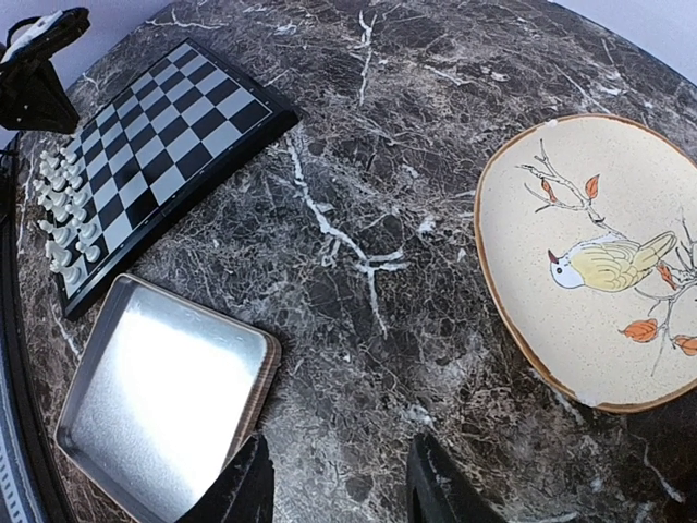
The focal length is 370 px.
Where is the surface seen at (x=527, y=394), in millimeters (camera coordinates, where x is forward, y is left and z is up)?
(185, -108, -75)

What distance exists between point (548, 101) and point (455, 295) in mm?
188

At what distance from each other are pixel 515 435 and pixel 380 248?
144mm

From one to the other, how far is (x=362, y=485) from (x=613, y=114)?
33.5 centimetres

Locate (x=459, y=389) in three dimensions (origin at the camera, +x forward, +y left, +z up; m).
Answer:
(0.197, -0.069, -0.072)

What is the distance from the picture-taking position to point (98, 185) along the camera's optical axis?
337 mm

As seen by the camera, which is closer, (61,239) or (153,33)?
(61,239)

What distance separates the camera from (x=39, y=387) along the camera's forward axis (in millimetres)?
278

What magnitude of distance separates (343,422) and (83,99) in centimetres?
64.3

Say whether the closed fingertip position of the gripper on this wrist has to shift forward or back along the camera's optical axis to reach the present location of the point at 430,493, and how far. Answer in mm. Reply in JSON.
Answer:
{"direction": "back", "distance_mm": 21}

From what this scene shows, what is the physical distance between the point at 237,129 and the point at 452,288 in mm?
223

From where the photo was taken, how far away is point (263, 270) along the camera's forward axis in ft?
0.857

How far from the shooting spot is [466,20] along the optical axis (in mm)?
322

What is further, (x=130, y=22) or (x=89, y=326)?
(x=130, y=22)

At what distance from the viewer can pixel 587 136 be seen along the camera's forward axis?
214 millimetres

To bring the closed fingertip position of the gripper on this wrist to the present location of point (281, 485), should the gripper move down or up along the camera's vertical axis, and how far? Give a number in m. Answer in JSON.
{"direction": "down", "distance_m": 0.084}

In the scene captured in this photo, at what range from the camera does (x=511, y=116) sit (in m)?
0.260

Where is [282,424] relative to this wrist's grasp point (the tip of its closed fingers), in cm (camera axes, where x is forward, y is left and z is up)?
(12.1, 3.5, -4.8)

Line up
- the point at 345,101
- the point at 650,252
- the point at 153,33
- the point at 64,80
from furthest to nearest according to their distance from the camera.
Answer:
1. the point at 64,80
2. the point at 153,33
3. the point at 345,101
4. the point at 650,252

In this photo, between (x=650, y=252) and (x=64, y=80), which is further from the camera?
(x=64, y=80)

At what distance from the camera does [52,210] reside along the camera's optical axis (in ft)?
1.145

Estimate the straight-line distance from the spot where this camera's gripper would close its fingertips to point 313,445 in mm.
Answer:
126

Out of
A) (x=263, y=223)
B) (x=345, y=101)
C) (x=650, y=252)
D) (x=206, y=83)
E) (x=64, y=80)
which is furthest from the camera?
(x=64, y=80)

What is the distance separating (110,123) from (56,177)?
98 mm

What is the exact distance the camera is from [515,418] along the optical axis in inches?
7.16

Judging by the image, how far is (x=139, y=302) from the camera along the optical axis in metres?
0.278

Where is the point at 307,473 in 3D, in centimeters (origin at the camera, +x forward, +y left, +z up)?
(19.8, 1.8, -12.6)
